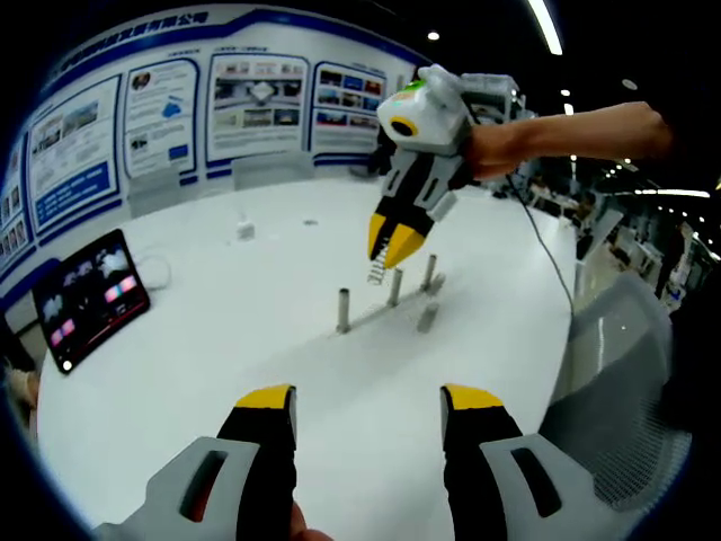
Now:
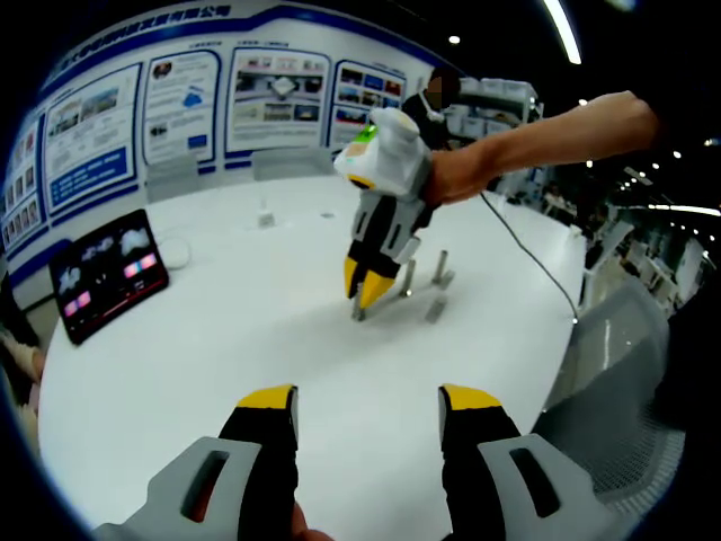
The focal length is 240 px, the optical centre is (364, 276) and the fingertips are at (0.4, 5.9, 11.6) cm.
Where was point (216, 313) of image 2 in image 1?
[199, 335]
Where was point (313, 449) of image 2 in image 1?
[312, 460]
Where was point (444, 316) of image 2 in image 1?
[437, 323]
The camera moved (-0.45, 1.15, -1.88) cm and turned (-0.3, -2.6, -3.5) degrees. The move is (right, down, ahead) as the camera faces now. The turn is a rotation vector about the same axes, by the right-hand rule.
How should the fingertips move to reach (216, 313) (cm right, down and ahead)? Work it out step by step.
In image 1: (199, 335)
Lens distortion: too large to triangulate
Estimated depth ≈ 26.7 cm
Right of the camera ≈ -19.2 cm
Down from the camera ≈ 4.9 cm
Offset = (right, down, depth) - fingertips = (-19.2, 4.9, 26.7) - (0.4, 5.9, 11.6) = (-19.6, -1.0, 15.1) cm
Between the fingers? no
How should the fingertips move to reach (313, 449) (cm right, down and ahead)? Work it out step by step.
In image 1: (312, 460)
Lens distortion: too large to triangulate
Estimated depth ≈ 15.5 cm
Right of the camera ≈ -4.1 cm
Down from the camera ≈ 14.1 cm
Offset = (right, down, depth) - fingertips = (-4.1, 14.1, 15.5) - (0.4, 5.9, 11.6) = (-4.5, 8.2, 3.9) cm
Between the fingers? no
